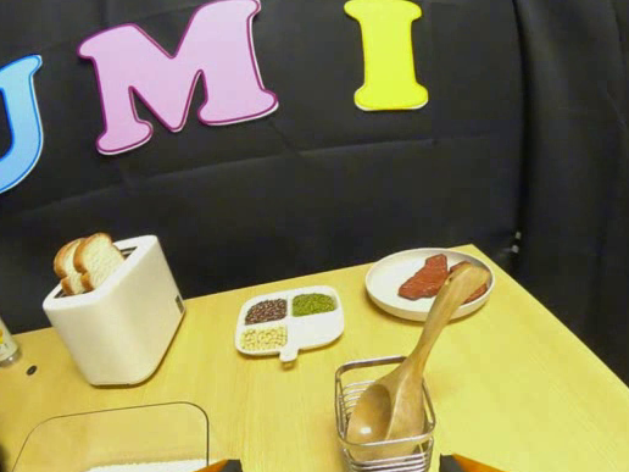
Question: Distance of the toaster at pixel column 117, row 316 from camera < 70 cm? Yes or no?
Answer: Yes

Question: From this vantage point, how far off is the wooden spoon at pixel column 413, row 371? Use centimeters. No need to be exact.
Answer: The camera is 28 cm from the wooden spoon at pixel column 413, row 371.

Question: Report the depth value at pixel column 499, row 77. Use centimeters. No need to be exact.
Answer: Roughly 79 cm from the viewpoint.

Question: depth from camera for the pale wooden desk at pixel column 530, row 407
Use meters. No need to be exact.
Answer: Approximately 0.32 m.

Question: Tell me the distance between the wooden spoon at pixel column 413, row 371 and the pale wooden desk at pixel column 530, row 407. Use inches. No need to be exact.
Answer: About 7 in, straight-line.

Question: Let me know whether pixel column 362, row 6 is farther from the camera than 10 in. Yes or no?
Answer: Yes

